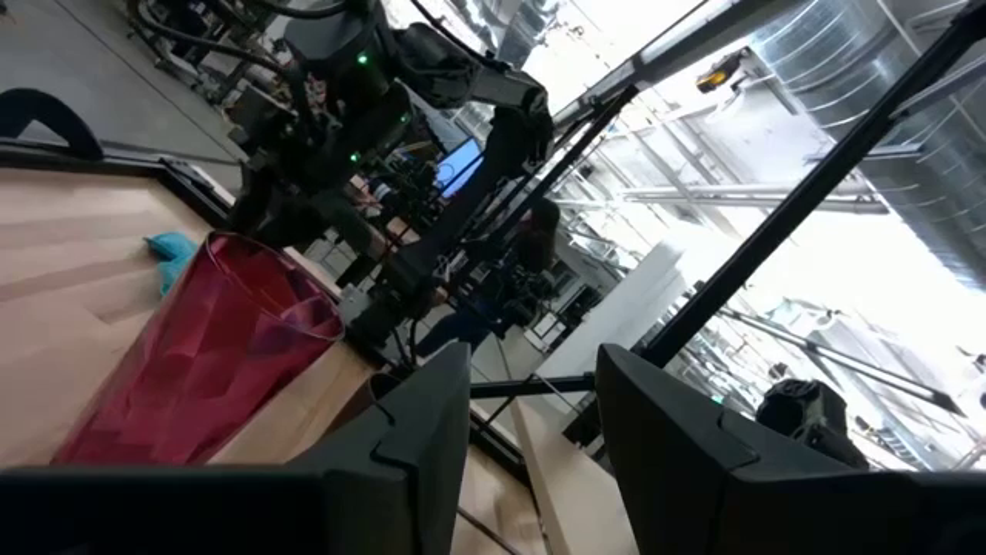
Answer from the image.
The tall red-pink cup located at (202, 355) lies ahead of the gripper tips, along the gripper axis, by 12.1 cm.
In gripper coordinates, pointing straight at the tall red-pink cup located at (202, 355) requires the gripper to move down.
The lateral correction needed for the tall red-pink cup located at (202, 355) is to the left.
